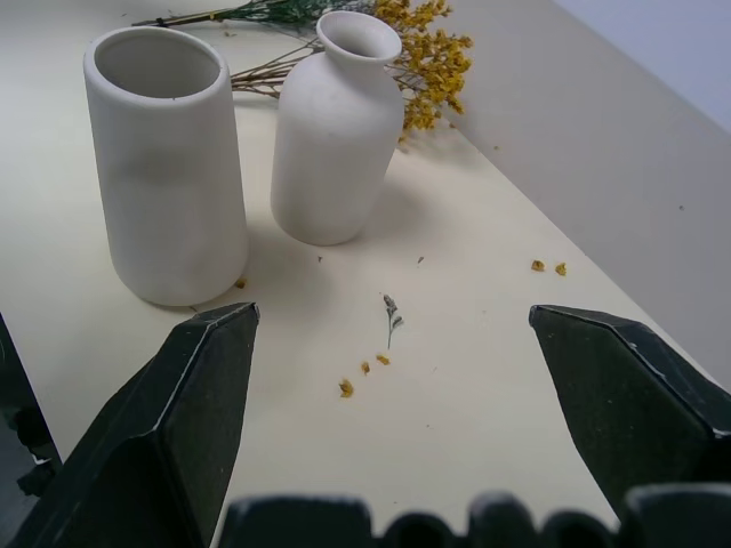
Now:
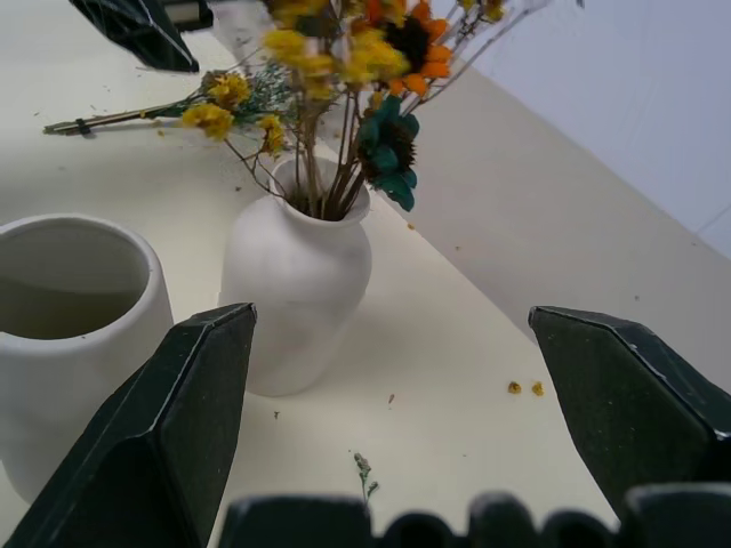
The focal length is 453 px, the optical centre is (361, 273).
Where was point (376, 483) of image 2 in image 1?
[400, 318]
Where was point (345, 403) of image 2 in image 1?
[379, 258]
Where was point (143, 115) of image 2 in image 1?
[212, 17]
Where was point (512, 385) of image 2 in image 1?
[535, 262]
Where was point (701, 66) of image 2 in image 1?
out of view
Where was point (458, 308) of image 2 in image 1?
[492, 198]
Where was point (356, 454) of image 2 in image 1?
[385, 296]
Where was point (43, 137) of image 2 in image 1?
hidden
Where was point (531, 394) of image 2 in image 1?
[554, 273]
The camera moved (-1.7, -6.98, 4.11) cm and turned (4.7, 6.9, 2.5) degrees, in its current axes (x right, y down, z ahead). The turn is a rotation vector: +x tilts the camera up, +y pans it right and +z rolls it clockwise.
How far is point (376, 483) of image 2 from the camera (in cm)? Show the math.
Match in image 1: (400, 318)
Lens distortion: small
Corrected for the turn = (400, 318) rotated by (-4.7, -6.9, -2.5) degrees = (348, 355)
Disparity in y = 355 − 483 = -128 px
Pixels from centre = 355 − 273 = 82 px
Depth = (focal length × move down − pixels from centre × move ahead) / disparity = (453 × (-6.98) − 82 × 4.11) / (-128) = (-3161.94 − 337.02) / (-128) = -3498.96 / (-128) = 27.3 cm
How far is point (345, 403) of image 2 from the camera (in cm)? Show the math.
Match in image 1: (379, 258)
Lens distortion: small
Corrected for the turn = (379, 258) rotated by (-4.7, -6.9, -2.5) degrees = (324, 296)
Disparity in y = 296 − 403 = -107 px
Pixels from centre = 296 − 273 = 23 px
Depth = (focal length × move down − pixels from centre × move ahead) / disparity = (453 × (-6.98) − 23 × 4.11) / (-107) = (-3161.94 − 94.53) / (-107) = -3256.47 / (-107) = 30.4 cm
